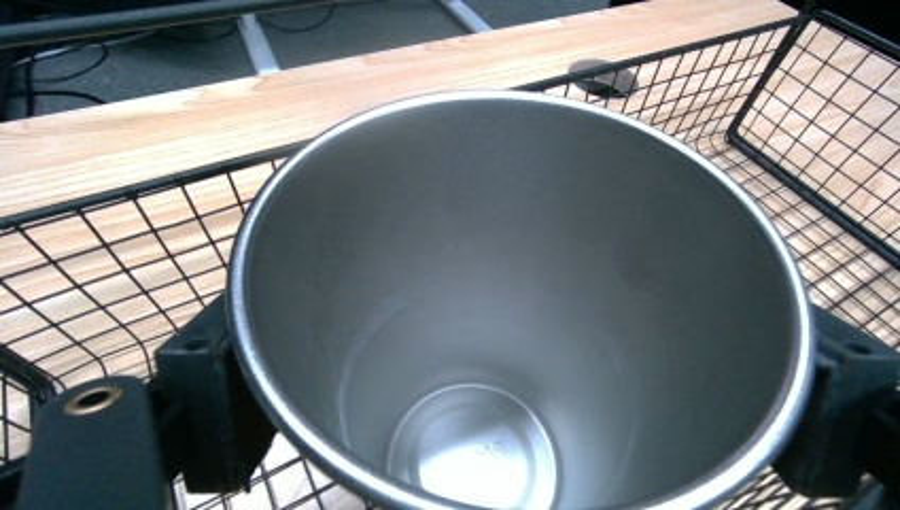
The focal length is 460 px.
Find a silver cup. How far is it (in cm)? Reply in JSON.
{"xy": [516, 298], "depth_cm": 12.2}
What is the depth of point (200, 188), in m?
0.229
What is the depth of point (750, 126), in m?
0.296
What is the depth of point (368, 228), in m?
0.096
